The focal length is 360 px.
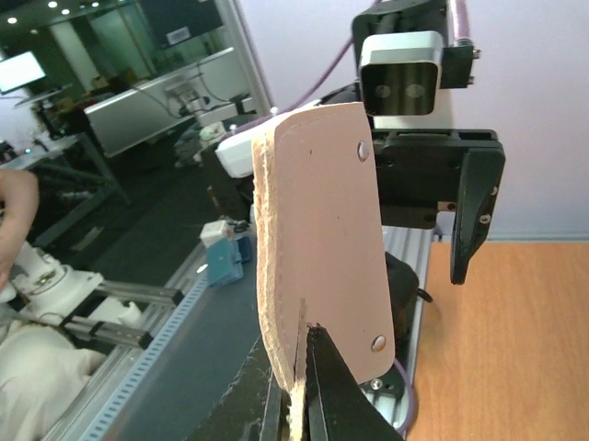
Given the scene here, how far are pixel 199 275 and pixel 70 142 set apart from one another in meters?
2.657

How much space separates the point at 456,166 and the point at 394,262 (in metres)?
0.301

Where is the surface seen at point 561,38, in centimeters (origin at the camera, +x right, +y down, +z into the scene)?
(39.3, -26.2, 52.2)

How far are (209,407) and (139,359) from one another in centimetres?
21.1

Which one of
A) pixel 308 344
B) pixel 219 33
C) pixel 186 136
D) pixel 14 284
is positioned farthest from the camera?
pixel 186 136

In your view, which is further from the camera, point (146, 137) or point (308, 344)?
point (146, 137)

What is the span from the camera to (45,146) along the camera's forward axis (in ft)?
9.258

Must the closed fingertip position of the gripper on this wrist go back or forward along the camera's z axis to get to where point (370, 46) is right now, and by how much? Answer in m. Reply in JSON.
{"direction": "forward", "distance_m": 0.100}

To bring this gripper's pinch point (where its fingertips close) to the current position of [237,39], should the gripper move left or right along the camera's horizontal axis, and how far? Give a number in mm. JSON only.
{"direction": "left", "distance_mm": 101}

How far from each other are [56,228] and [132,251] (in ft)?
2.684

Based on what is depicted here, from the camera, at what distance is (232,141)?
49.2 centimetres

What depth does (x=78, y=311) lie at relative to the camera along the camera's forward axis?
34.22 inches

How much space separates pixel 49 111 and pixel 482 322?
3.318m

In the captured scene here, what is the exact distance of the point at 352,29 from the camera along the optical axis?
0.287 meters

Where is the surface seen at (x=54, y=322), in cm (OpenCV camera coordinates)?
(-55.6, 24.5, 83.9)

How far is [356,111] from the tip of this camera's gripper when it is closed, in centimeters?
7.5

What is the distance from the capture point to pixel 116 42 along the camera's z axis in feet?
11.383

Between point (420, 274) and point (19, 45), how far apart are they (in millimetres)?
4085

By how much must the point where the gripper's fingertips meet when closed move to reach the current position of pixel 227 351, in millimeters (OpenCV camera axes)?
(-116, 207, 554)

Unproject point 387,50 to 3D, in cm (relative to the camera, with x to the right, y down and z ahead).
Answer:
(5.0, -8.8, 18.9)

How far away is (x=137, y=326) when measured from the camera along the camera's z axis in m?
0.781

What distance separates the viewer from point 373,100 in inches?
8.38

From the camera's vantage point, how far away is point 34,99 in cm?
276.5

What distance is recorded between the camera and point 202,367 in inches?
25.17

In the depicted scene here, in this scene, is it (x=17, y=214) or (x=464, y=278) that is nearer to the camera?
(x=464, y=278)

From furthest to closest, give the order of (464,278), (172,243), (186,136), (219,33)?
(186,136), (172,243), (219,33), (464,278)

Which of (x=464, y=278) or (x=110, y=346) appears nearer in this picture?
(x=464, y=278)
